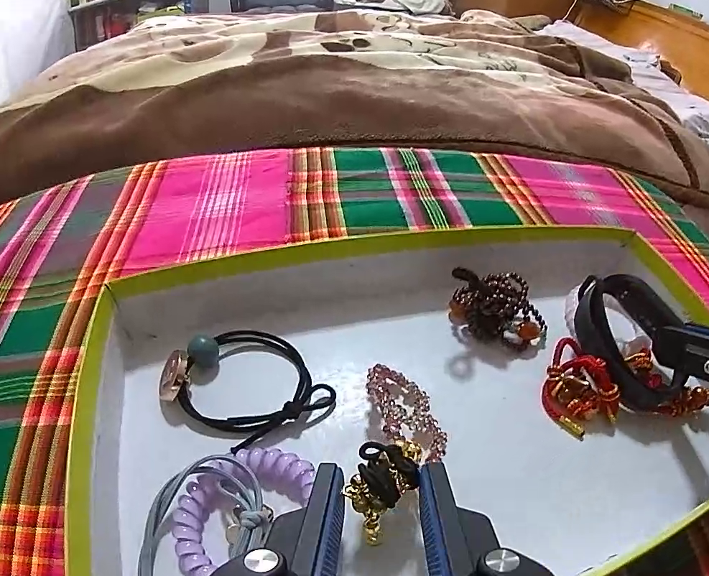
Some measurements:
Operator: What's the camera-distance offset of the spot at (x=273, y=377) beyond the spot at (x=78, y=509)? [centimeters] Number only.
Robot: 7.2
Operator: The white tray located at (x=640, y=261): how much farther than the spot at (x=526, y=386)? [centimeters] Number only.
Robot: 4.7
Operator: What's the range from the camera to the spot at (x=213, y=243)? [centimeters] Number only.
Robot: 24.0
Operator: Determine whether the spot at (x=36, y=313) is located at a distance greater than 8.8 cm from the camera.
Robot: yes
Operator: Depth reading at the spot at (x=422, y=28)? [centimeters] Number only.
Robot: 113.6
